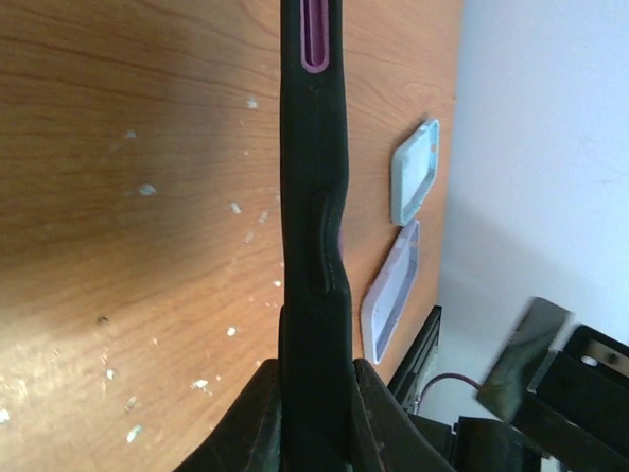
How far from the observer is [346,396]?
70 mm

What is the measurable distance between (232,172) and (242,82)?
3.8 centimetres

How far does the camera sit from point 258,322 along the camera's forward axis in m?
0.206

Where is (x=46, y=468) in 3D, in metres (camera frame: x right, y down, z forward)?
(-0.075, 0.065, 0.114)

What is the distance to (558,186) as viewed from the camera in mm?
629

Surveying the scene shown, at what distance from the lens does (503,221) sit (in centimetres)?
67.1

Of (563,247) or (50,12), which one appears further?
(563,247)

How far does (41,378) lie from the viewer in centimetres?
11.0

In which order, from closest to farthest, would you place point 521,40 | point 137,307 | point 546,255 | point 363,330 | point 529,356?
point 137,307, point 529,356, point 363,330, point 521,40, point 546,255

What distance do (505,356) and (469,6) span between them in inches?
25.03

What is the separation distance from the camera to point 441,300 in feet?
2.434

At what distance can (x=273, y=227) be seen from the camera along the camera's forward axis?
0.680ft

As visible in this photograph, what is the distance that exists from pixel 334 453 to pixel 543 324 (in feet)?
0.531

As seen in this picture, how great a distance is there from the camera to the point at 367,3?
0.281 metres

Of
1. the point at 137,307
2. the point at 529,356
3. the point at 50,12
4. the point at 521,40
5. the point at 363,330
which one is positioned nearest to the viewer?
the point at 50,12

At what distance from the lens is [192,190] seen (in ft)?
0.502

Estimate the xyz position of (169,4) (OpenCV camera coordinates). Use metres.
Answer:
(-0.047, -0.075, 0.132)

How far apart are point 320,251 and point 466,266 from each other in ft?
2.277

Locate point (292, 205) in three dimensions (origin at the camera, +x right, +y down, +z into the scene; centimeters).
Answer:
(-0.4, -0.5, 7.0)

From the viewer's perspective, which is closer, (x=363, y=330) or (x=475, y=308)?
(x=363, y=330)

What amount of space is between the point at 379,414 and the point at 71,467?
0.352 feet

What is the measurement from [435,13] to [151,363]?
18.47 inches

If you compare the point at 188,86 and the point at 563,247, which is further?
the point at 563,247
